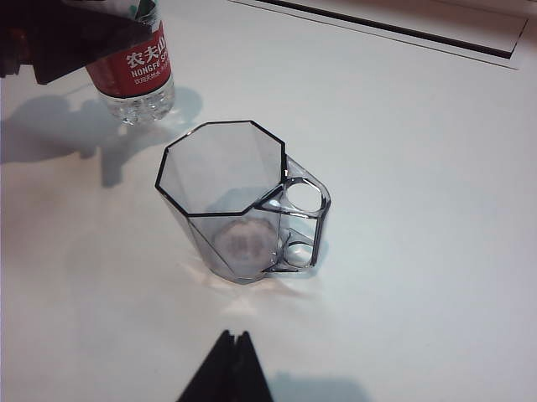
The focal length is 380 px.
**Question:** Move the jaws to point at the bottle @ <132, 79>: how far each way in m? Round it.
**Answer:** 0.11 m left, 0.00 m up.

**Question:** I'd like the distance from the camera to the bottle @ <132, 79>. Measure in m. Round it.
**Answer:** Roughly 0.31 m.

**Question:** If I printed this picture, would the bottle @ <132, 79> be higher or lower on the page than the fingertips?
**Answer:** Higher.

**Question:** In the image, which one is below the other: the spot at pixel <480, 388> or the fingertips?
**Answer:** The spot at pixel <480, 388>.

